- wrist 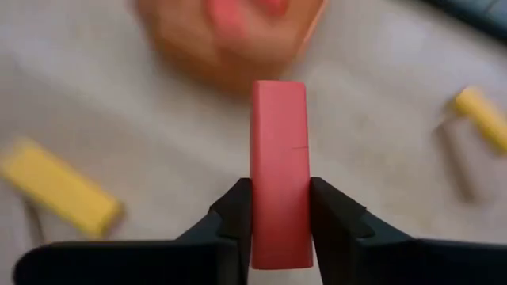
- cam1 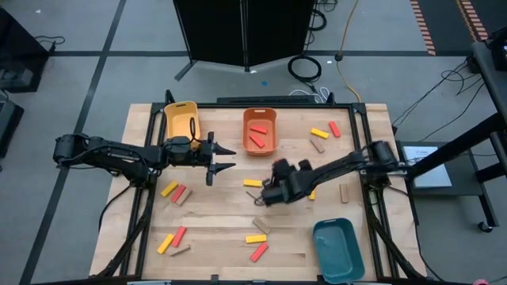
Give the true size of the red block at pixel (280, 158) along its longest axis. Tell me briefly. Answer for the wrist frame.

I make the red block at pixel (280, 158) about 71 millimetres.

